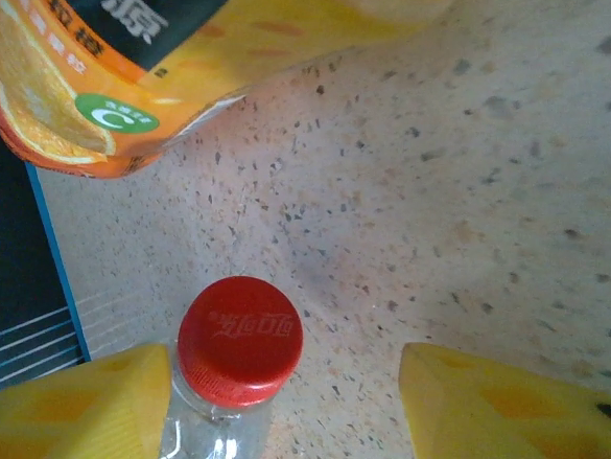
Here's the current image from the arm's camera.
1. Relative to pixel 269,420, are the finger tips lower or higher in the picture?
higher
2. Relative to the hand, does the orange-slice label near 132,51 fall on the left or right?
left
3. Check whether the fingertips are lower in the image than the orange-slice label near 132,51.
yes
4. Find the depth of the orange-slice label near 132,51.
2.4 in
